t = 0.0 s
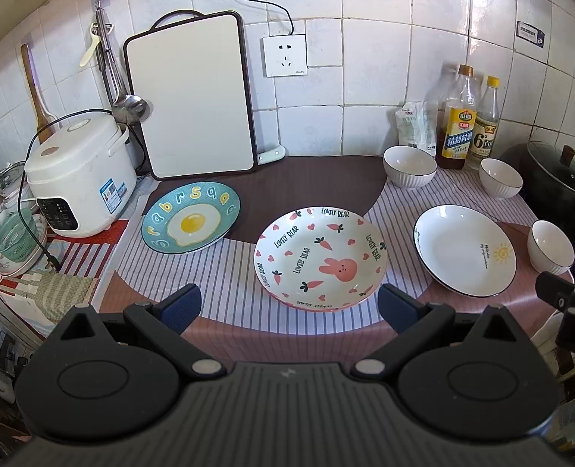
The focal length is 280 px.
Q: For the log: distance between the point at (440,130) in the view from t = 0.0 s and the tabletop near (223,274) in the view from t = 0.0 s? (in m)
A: approx. 0.585 meters
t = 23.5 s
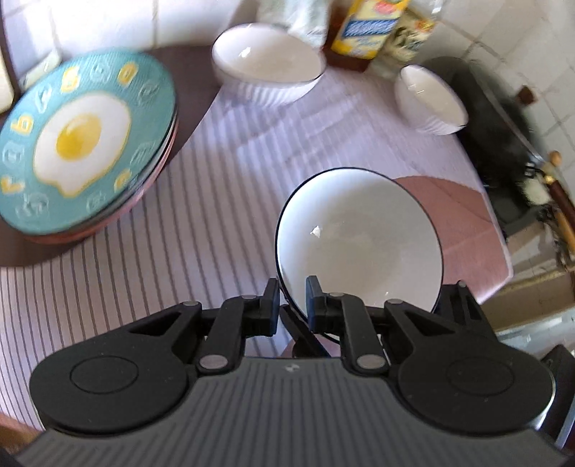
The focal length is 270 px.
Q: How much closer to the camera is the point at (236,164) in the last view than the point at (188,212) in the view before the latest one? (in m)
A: 0.328 meters
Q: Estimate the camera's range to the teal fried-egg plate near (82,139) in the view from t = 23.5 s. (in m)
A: approx. 0.191 meters
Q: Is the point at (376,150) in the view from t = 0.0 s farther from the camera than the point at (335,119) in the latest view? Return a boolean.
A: true
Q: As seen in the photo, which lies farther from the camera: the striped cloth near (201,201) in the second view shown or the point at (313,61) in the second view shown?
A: the point at (313,61) in the second view shown
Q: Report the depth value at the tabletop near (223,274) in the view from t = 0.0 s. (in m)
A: approx. 0.454 meters
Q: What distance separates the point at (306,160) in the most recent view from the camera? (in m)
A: approx. 0.251 meters
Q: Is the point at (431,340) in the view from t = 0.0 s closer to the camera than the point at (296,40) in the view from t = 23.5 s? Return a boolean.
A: true
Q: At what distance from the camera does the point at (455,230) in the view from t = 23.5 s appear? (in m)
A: approx. 0.280 meters
